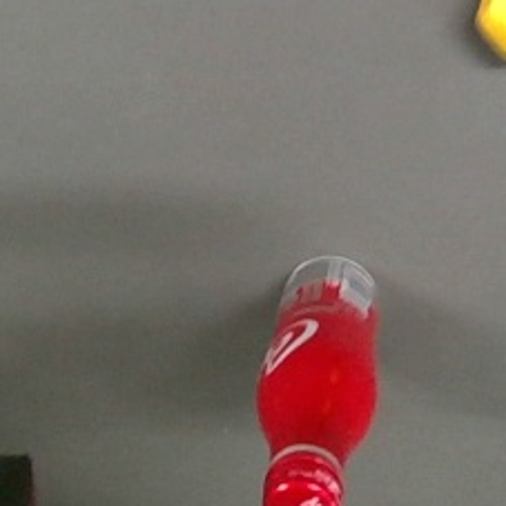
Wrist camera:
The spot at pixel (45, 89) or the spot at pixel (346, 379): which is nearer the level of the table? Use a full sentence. Of the spot at pixel (45, 89) and the spot at pixel (346, 379), the spot at pixel (45, 89) is lower.
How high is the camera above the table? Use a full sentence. The camera is 17.4 inches above the table.
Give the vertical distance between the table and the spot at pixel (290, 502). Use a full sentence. Measured up from the table, the spot at pixel (290, 502) is at 7.4 inches.
